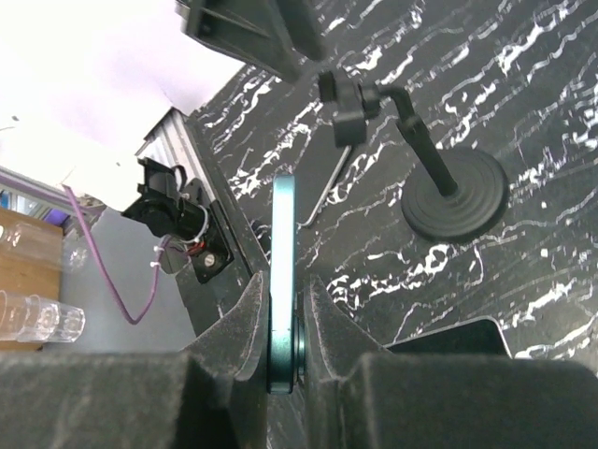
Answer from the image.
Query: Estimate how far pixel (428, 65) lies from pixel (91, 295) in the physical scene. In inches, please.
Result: 28.4 inches
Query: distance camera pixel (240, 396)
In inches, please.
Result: 2.1 inches
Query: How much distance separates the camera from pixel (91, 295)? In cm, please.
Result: 78.5 centimeters
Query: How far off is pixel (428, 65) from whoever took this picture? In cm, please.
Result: 53.2 centimeters
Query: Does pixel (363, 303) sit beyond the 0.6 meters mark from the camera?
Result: no
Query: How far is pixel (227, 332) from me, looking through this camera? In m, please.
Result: 0.089 meters
